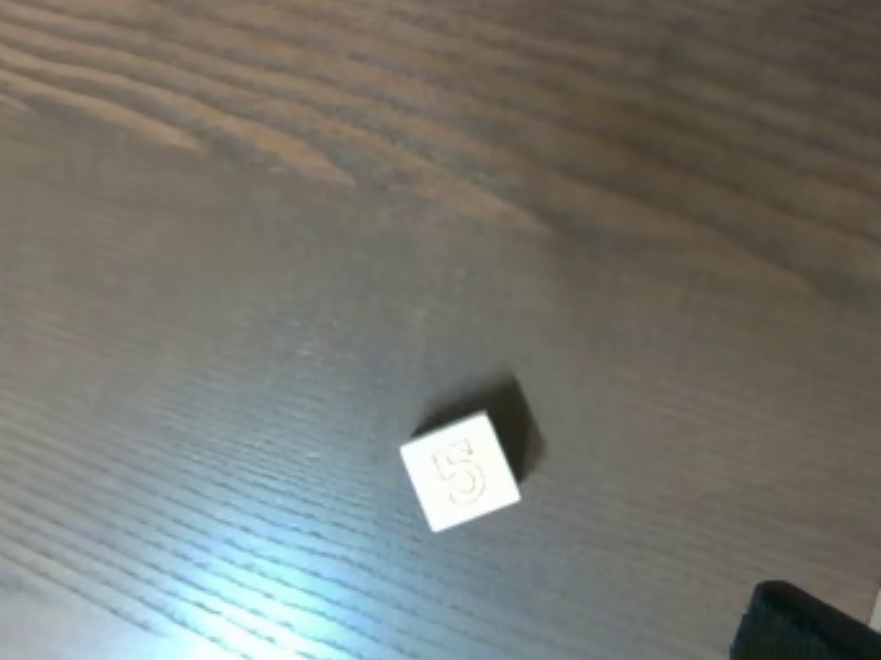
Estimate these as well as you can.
Input: Where along the depth axis is the block at (458, 468), counting from the camera in centimeters?
Output: 27.0 centimetres
Input: Is the block at (458, 468)'s width under 2 centimetres? Return a boolean.
Output: false
